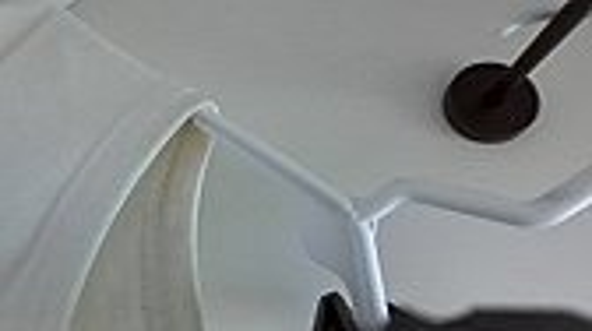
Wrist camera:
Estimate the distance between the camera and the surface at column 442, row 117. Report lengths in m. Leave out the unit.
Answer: 0.201
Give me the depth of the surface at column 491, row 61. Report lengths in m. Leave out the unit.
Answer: 0.207
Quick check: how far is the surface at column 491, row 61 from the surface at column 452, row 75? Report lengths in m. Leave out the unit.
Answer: 0.028
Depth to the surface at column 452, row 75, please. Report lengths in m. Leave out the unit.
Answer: 0.207
